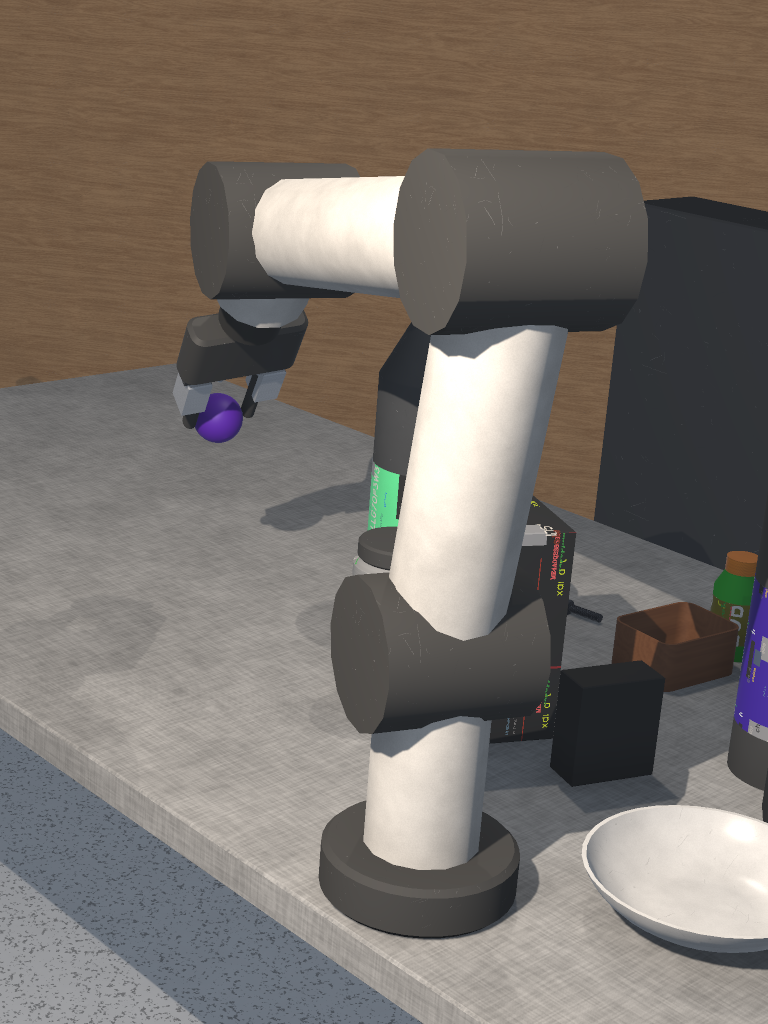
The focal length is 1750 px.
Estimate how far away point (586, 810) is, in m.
1.267
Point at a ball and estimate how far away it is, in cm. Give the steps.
Location: (220, 419)
Edges: (208, 440), (232, 398)
Size in pixels = sqrt((232 - 208)**2 + (440 - 398)**2) = 48 px
True size ~ 4.1 cm
Depth = focal length * true size / size in pixels = 1750 * 4.1 / 48 = 149.5 cm
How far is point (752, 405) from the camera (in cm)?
321.9
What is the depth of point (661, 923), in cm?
106.5
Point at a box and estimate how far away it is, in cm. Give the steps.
Location: (606, 722)
Edges: (600, 782), (614, 664)
Size in pixels = sqrt((614 - 600)**2 + (782 - 664)**2) = 119 px
True size ~ 8.9 cm
Depth = focal length * true size / size in pixels = 1750 * 8.9 / 119 = 130.9 cm
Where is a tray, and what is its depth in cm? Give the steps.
Location: (682, 657)
Edges: (614, 639), (734, 654)
Size in pixels = sqrt((734 - 614)**2 + (654 - 639)**2) = 121 px
True size ~ 10.5 cm
Depth = focal length * true size / size in pixels = 1750 * 10.5 / 121 = 151.9 cm
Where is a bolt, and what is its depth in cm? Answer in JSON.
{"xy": [583, 612], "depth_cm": 161.0}
